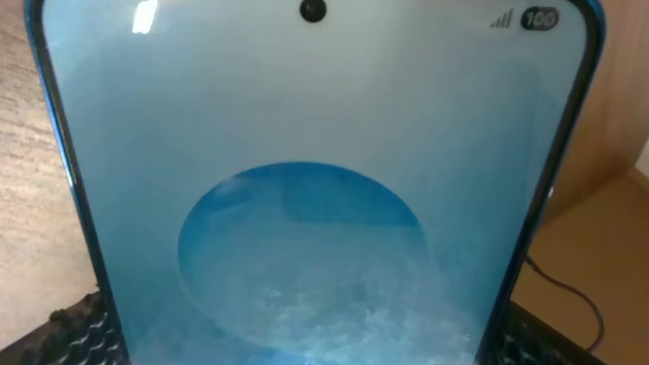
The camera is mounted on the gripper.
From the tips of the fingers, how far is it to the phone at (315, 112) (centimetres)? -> 5.1 centimetres.
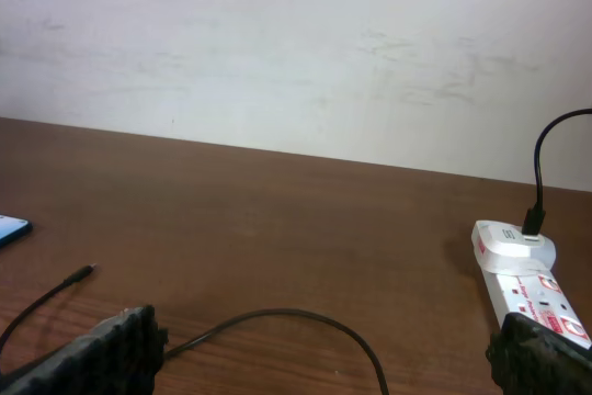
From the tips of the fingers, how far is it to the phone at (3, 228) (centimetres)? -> 44.8 centimetres.
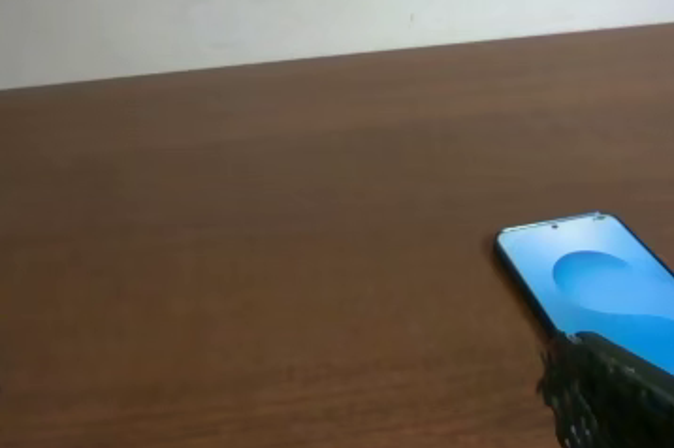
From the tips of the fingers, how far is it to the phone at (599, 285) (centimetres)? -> 28.0 centimetres.
